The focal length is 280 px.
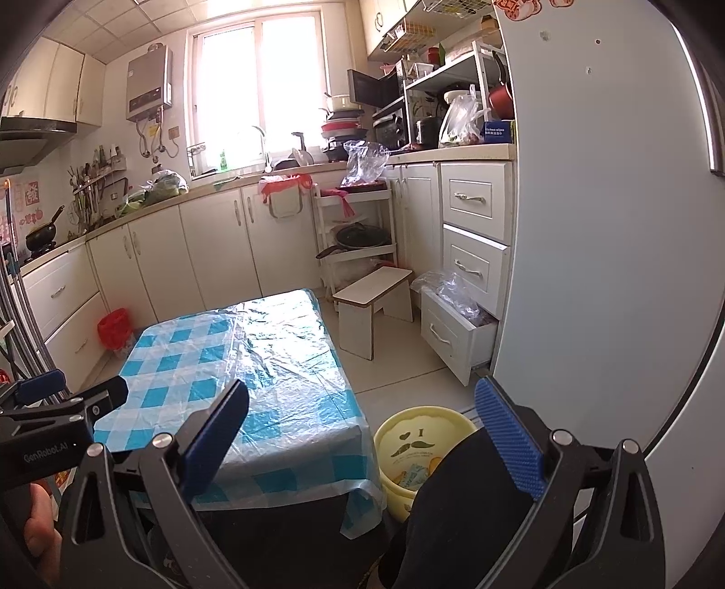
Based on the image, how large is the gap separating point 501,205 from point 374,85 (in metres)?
1.48

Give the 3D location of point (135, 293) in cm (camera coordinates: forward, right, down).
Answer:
(129.9, -139.7, -6.3)

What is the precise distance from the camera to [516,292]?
46.5cm

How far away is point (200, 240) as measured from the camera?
1.33 metres

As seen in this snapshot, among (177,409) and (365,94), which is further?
(365,94)

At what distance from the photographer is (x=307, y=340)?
0.53m

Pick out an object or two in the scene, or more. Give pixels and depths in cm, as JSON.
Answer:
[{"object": "yellow bin", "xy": [423, 457], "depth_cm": 62.0}]

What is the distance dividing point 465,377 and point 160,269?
5.377 ft

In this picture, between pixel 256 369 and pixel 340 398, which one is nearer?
pixel 340 398

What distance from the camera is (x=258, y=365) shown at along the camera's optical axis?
0.47 m

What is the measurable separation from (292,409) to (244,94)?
218.3 centimetres

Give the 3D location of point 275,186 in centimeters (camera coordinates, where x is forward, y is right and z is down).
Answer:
(121.2, -41.8, -56.3)

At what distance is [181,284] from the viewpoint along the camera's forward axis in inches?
54.66

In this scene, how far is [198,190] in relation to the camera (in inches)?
47.82

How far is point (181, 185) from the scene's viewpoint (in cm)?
124.7

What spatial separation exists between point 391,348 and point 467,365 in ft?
1.44

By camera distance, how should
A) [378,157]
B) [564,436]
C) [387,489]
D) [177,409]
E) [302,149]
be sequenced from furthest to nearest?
[302,149] > [378,157] > [387,489] > [177,409] > [564,436]

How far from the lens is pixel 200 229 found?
130.3cm
